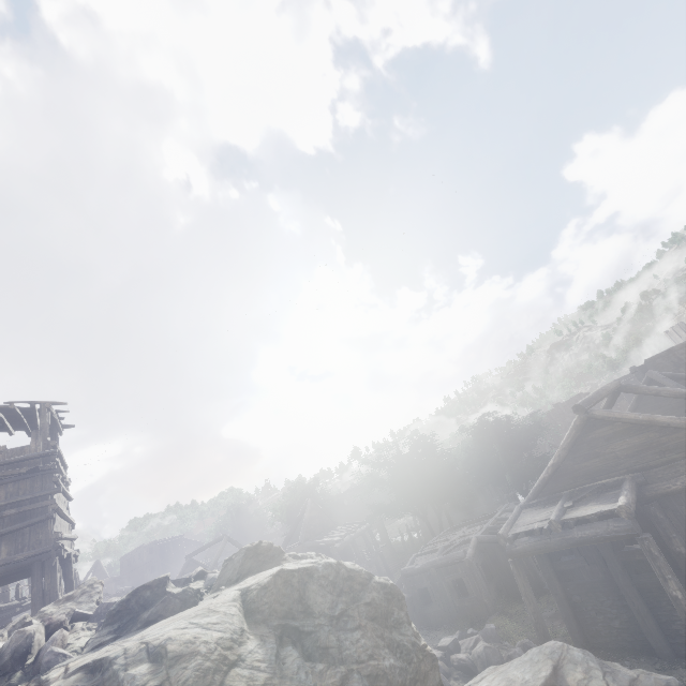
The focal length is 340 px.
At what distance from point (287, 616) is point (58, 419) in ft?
50.1

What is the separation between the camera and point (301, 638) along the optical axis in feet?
17.4

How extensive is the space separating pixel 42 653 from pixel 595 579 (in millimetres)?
16271

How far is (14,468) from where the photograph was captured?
12.6 m

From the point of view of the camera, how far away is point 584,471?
13.2 metres

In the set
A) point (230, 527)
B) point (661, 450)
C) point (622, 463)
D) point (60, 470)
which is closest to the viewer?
point (661, 450)

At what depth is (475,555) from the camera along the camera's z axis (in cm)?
1972

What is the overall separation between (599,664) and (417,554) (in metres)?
14.5

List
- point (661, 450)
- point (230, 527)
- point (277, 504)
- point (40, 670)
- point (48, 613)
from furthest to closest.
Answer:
1. point (230, 527)
2. point (277, 504)
3. point (661, 450)
4. point (48, 613)
5. point (40, 670)

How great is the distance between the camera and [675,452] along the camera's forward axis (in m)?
11.3

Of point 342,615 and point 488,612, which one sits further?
point 488,612

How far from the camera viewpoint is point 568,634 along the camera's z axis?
1399 centimetres

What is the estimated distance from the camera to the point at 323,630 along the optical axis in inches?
214

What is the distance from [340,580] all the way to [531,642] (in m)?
12.2

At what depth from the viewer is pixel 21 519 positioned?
11.9m

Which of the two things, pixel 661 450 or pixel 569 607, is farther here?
pixel 569 607

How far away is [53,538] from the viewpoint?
1182 centimetres

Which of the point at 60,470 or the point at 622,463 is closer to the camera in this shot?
the point at 622,463

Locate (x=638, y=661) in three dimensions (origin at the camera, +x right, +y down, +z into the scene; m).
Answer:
(9.61, 10.38, 11.16)

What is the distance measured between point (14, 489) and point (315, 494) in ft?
115

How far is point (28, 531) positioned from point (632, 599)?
20.7 meters

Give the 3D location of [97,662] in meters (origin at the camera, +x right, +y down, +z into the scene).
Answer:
(-3.05, 3.97, 4.25)

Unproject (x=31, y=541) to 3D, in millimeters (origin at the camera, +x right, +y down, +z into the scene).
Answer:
(-10589, 6762, 11664)
